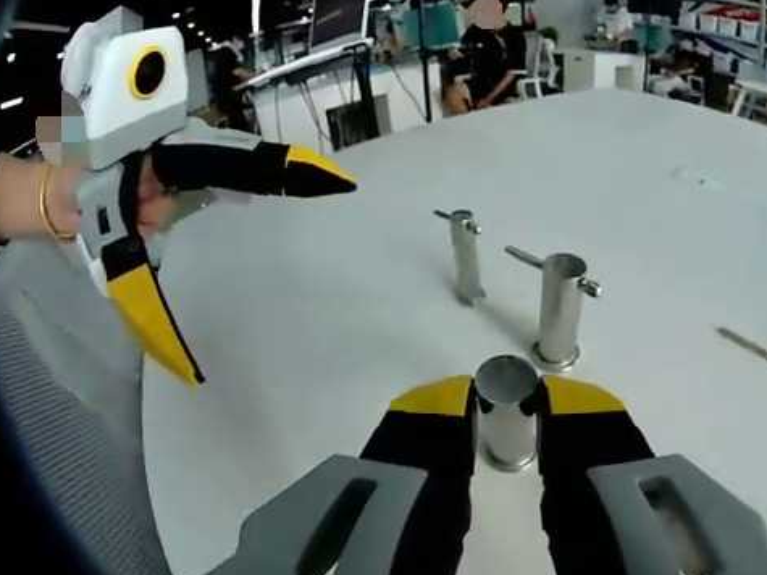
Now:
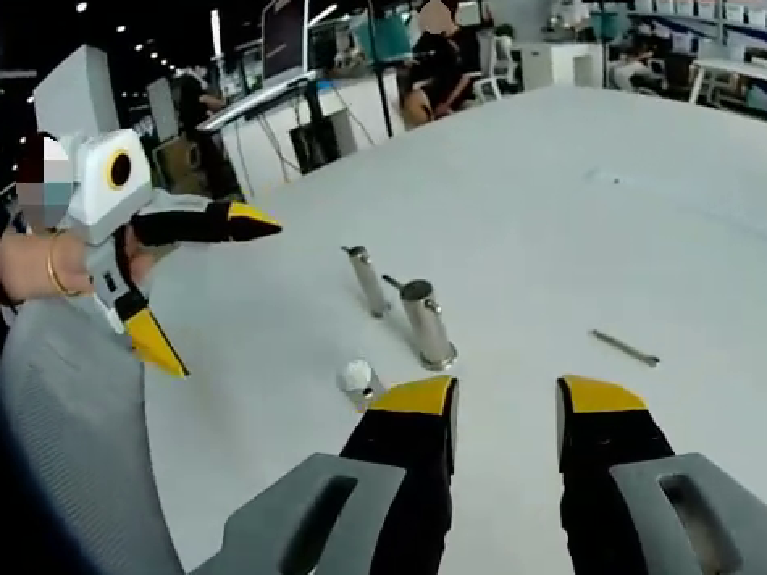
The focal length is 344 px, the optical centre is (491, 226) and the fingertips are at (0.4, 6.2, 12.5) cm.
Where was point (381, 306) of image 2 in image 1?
[473, 291]
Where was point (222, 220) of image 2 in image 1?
[275, 165]
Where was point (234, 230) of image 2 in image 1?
[290, 182]
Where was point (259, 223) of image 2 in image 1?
[326, 175]
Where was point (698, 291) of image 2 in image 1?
out of view
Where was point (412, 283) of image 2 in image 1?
[556, 257]
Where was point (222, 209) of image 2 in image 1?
[277, 150]
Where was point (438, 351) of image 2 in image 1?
[561, 349]
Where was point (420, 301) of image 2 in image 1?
[571, 280]
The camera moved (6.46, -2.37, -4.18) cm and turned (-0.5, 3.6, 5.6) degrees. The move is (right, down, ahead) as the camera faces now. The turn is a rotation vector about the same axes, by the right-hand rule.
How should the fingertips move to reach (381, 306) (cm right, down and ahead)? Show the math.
In image 1: (473, 291)
Lens distortion: too large to triangulate
Estimated depth ≈ 25.2 cm
Right of the camera ≈ -8.5 cm
Down from the camera ≈ 6.2 cm
From the fingertips = (right, down, depth) - fingertips = (-8.5, 6.2, 25.2) - (0.4, 6.2, 12.5) = (-8.9, 0.0, 12.7) cm
Between the fingers? no
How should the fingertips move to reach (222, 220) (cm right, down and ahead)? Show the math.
In image 1: (275, 165)
Lens distortion: too large to triangulate
Estimated depth ≈ 20.5 cm
Right of the camera ≈ -20.8 cm
Down from the camera ≈ -0.4 cm
From the fingertips = (right, down, depth) - fingertips = (-20.8, -0.4, 20.5) - (0.4, 6.2, 12.5) = (-21.2, -6.6, 8.0) cm
Between the fingers? no
